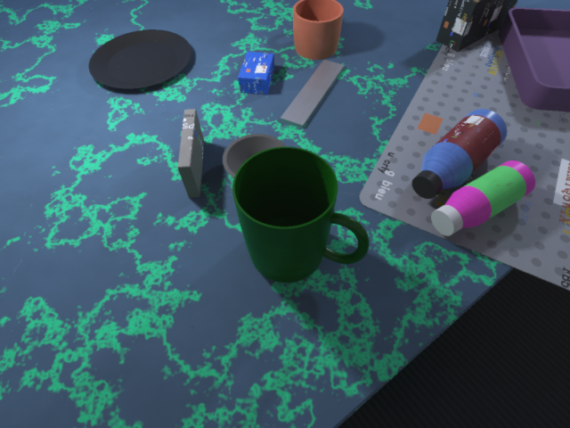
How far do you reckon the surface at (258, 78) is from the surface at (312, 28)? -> 12 centimetres.
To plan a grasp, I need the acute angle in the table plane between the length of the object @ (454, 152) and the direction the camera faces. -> 47°.
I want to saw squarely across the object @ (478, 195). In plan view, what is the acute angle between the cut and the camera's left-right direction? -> 60°.
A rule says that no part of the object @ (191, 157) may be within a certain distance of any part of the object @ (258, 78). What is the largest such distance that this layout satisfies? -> 11 centimetres.
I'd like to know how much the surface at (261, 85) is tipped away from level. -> 90°.
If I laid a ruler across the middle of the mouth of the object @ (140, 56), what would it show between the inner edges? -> 16 centimetres.
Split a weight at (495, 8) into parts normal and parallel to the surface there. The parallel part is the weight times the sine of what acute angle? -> 90°.
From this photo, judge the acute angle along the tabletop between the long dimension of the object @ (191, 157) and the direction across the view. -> 86°.
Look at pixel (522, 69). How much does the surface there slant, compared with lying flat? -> 90°.
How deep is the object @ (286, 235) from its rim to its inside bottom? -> 10 centimetres.
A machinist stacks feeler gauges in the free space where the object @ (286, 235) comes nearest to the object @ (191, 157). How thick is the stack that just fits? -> 8 centimetres.
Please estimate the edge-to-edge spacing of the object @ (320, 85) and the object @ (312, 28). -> 1 centimetre.
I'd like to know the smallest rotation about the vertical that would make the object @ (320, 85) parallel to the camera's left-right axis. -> 63°.
